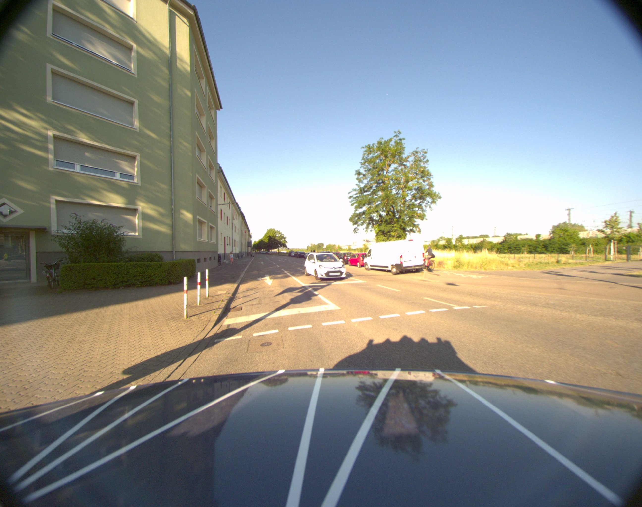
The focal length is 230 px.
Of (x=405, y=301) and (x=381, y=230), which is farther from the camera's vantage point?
(x=381, y=230)

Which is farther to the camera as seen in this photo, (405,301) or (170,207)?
(170,207)

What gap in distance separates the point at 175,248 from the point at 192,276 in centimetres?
202

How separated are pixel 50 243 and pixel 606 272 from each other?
94.9 feet

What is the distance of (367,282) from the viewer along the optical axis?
39.7 ft

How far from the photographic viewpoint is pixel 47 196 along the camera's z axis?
9877mm

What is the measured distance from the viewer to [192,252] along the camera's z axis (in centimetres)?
1447

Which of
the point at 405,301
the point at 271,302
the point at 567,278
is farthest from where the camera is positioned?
the point at 567,278

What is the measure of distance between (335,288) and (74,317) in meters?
8.26

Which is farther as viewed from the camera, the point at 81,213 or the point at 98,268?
the point at 81,213

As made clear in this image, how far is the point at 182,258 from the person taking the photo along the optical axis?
1410cm

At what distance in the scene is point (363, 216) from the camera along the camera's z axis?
30179 mm

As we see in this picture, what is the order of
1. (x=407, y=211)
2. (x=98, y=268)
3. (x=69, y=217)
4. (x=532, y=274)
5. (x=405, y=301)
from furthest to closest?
(x=407, y=211)
(x=532, y=274)
(x=69, y=217)
(x=98, y=268)
(x=405, y=301)

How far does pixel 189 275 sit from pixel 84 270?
4829 mm

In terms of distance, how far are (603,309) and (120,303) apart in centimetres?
1496

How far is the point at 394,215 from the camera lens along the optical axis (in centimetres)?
2741

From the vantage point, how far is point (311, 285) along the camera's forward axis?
11.0m

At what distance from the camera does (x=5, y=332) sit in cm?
478

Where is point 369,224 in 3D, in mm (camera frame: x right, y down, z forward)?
(6540, -4282, 30903)

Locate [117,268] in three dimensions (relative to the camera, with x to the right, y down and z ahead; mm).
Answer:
(-8224, 495, 9060)

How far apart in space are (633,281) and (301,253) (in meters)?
47.7

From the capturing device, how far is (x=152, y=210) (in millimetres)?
12853

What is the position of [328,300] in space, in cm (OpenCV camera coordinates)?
(20, 151, 767)
